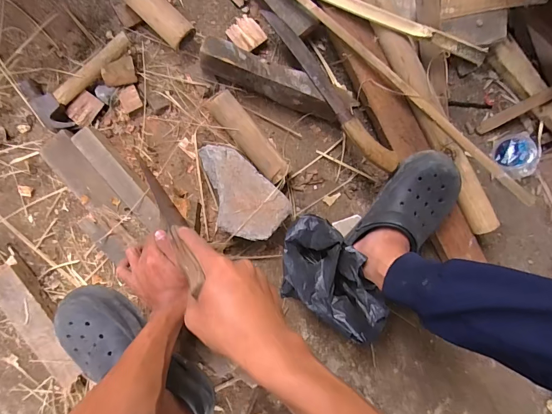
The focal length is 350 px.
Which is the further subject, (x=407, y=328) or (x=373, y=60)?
(x=407, y=328)

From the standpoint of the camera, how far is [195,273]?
32.8 cm

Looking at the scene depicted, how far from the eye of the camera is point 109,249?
54.1cm

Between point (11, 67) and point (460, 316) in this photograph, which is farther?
point (11, 67)

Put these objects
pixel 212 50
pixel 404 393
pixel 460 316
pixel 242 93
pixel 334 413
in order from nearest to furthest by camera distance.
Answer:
pixel 334 413, pixel 460 316, pixel 212 50, pixel 242 93, pixel 404 393

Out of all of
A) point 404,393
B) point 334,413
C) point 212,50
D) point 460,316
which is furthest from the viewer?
point 404,393

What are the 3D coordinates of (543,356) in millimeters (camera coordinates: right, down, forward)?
(273, 154, 380)

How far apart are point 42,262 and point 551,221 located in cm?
100.1

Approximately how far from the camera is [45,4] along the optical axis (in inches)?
23.40

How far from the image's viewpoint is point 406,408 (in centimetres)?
72.0

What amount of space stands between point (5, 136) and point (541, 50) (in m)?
1.03

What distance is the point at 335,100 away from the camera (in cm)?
61.2

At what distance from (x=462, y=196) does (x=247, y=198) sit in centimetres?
38.7

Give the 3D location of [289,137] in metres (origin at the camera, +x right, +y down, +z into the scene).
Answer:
(0.024, -0.133, 0.666)

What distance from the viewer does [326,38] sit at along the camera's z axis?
0.67 m

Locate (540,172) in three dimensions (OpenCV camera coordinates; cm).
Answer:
(51.8, -6.9, 72.7)

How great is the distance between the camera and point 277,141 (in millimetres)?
664

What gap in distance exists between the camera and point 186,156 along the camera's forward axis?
63.4 cm

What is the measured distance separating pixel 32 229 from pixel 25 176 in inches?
3.78

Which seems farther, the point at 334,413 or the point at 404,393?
the point at 404,393

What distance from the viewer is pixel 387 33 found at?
60.7cm

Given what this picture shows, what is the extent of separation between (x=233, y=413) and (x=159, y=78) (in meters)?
0.65

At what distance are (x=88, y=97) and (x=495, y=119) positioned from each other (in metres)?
0.78
